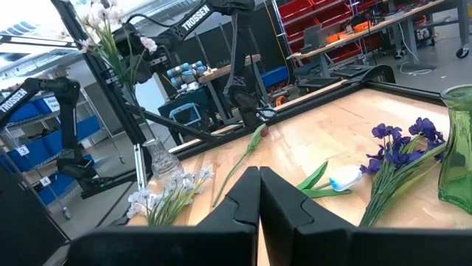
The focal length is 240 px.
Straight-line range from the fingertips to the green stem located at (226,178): 44 cm.
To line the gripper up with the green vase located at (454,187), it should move 23 cm to the right and 9 cm down.
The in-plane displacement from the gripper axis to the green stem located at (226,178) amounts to 3 cm to the left and 23 cm down.
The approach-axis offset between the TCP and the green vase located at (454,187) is 12 cm.
